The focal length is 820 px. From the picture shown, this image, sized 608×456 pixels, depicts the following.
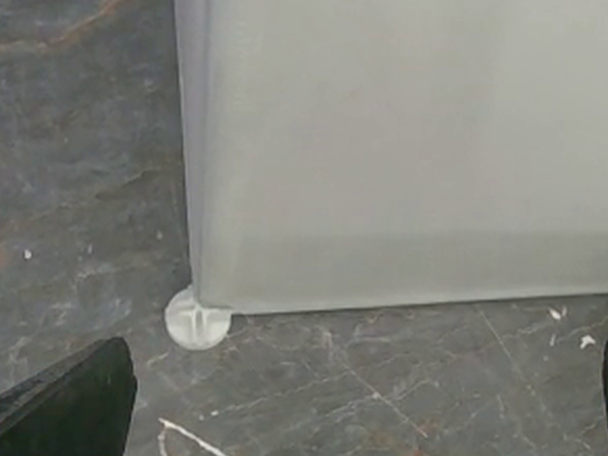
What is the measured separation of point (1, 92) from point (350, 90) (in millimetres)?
308

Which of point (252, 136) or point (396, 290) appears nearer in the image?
point (252, 136)

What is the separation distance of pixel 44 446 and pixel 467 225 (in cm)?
30.2

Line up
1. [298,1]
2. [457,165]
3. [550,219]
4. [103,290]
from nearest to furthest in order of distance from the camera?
[298,1] → [457,165] → [550,219] → [103,290]

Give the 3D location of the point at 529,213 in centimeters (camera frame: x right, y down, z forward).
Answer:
(10.9, -0.7, 38.5)

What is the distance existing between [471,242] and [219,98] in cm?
17.7

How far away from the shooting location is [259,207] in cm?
35.1

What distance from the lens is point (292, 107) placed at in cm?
29.0

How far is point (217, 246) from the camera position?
379 mm

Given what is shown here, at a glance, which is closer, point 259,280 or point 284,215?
point 284,215

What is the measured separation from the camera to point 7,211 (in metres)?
0.478

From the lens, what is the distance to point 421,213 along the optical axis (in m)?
0.373

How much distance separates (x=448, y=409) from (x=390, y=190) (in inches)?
6.36

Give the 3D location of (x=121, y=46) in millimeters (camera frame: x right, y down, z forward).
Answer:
(-117, -118, 544)

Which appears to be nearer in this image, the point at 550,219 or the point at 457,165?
the point at 457,165

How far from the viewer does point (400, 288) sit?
451 millimetres

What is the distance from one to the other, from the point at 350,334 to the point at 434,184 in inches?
5.71

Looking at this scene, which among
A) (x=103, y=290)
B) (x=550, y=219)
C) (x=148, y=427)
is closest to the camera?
(x=550, y=219)

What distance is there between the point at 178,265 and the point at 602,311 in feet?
0.857

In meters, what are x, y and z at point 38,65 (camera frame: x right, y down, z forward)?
(-0.166, -0.102, 0.529)

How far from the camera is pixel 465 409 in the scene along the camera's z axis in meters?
0.452

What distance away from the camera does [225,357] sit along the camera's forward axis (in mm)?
451

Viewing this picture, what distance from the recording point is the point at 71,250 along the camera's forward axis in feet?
1.546
